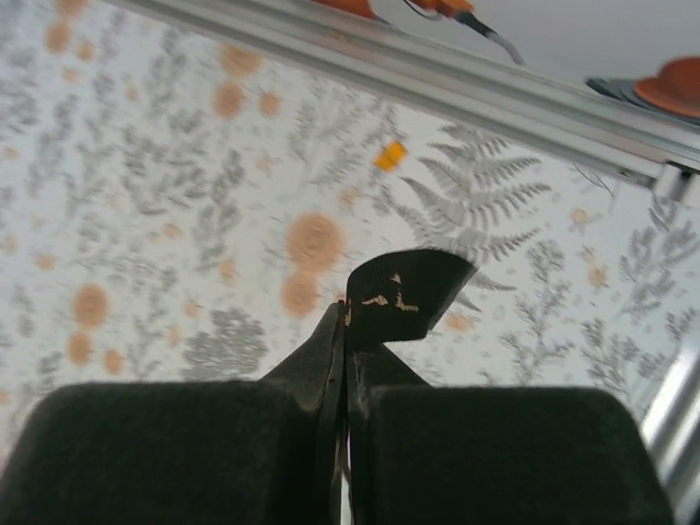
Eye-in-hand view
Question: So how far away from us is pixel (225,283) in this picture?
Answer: 352 mm.

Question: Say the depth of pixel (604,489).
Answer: 30 mm.

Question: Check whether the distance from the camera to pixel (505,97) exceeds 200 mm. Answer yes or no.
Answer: Yes.

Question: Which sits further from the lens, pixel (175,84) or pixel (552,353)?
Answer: Pixel (175,84).

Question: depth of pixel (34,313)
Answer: 402 mm.

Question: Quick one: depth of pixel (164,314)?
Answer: 366 mm.

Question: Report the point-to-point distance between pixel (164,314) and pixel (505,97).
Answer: 325 mm.

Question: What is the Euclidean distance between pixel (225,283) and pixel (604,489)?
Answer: 344 mm.

